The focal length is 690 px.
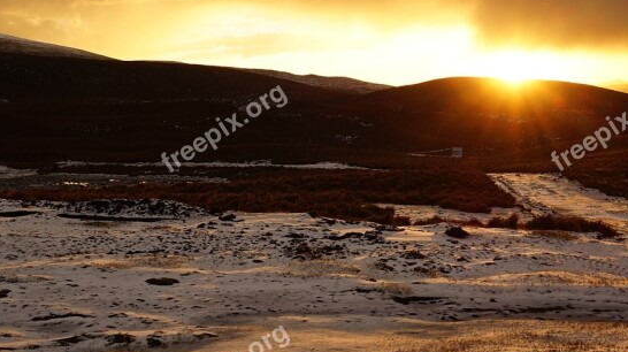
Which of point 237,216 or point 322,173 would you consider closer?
point 237,216

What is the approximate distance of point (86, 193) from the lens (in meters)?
36.4

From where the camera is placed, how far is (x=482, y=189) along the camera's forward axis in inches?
1710

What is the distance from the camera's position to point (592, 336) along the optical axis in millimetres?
14951

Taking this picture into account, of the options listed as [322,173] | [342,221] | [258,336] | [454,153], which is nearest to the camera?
[258,336]

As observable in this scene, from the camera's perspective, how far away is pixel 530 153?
254 feet

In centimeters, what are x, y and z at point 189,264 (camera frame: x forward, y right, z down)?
(2116, -387, 273)

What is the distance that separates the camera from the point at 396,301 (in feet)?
58.7

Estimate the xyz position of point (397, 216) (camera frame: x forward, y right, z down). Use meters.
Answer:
(31.87, 3.77, 1.86)

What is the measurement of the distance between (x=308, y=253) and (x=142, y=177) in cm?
3396

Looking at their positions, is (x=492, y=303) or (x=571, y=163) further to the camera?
(x=571, y=163)

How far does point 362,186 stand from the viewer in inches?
1737

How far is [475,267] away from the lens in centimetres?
2157

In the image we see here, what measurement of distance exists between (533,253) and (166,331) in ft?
44.2

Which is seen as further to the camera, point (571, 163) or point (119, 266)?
point (571, 163)

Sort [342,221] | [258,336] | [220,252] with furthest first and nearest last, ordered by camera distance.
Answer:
[342,221]
[220,252]
[258,336]

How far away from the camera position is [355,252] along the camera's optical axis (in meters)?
22.8

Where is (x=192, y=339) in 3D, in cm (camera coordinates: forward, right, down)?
(1450, -258, 348)

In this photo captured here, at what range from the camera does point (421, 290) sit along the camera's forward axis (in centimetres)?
1893

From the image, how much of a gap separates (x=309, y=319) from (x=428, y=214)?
18518mm

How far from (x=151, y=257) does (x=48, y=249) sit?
3.64 meters

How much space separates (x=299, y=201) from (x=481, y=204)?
941cm

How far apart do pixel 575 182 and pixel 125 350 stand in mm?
41554
